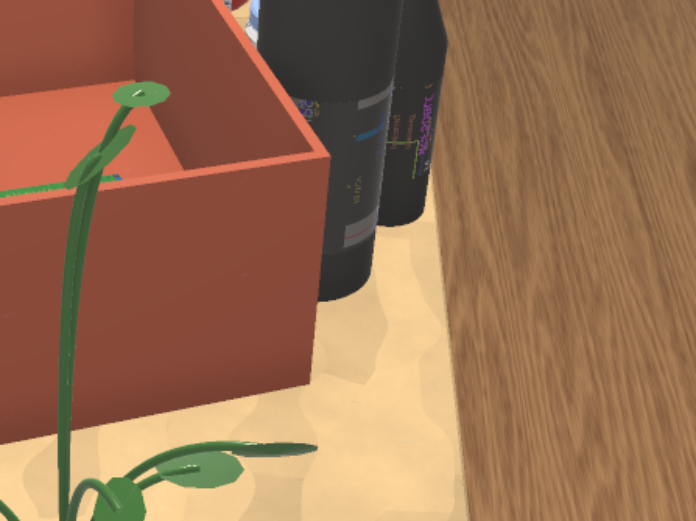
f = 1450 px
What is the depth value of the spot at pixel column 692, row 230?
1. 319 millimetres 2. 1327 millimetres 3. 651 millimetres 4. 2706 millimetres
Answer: 4
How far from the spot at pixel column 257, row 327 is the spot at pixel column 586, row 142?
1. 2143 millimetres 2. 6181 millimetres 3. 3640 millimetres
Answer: 1
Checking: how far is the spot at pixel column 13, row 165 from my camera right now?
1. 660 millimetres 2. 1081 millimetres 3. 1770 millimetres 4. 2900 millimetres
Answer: 2
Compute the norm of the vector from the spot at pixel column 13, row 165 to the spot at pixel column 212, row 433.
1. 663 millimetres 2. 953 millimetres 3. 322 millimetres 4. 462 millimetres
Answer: 3
